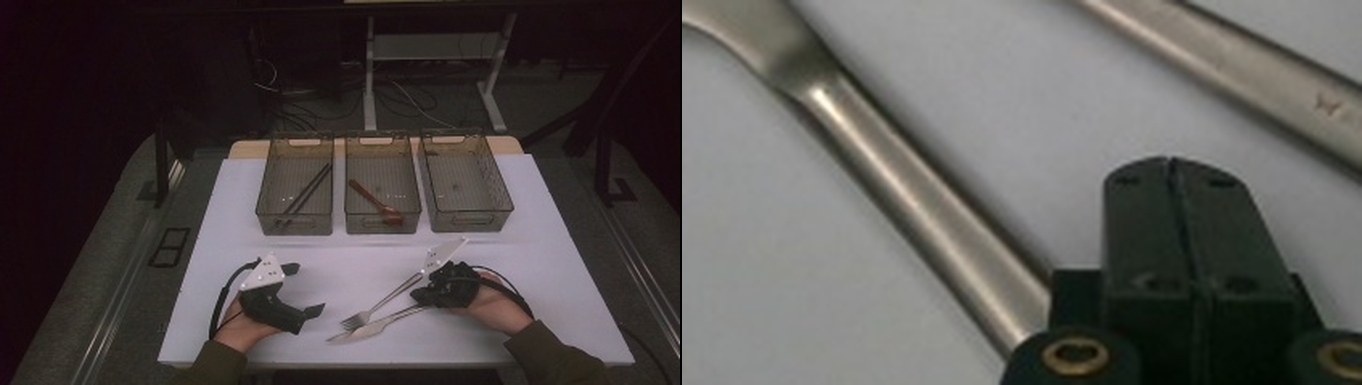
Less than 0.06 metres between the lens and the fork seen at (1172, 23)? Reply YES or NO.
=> NO.
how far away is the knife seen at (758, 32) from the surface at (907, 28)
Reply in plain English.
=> Somewhere around 0.023 metres.
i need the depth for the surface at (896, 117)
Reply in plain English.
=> It's roughly 0.124 metres from the lens.
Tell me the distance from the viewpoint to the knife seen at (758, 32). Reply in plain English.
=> About 0.129 metres from the camera.
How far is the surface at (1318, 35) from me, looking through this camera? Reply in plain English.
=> It's 0.118 metres away.
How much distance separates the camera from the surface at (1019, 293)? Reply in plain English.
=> Roughly 0.112 metres from the viewpoint.
